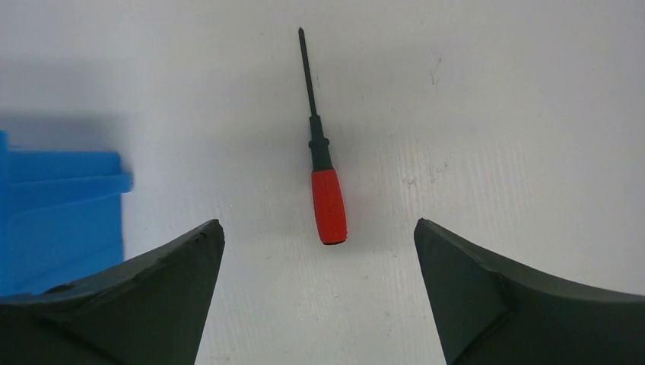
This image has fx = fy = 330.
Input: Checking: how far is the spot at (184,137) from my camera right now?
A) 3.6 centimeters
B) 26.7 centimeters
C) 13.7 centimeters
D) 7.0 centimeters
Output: B
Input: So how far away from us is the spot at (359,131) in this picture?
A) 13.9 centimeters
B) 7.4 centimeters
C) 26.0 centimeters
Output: C
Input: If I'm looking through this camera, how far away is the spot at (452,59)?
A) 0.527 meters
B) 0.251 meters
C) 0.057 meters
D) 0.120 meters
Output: B
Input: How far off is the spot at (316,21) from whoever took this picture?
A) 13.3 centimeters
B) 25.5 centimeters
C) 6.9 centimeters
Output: B
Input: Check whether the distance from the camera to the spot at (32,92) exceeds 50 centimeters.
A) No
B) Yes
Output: A
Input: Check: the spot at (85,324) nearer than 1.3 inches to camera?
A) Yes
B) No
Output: B
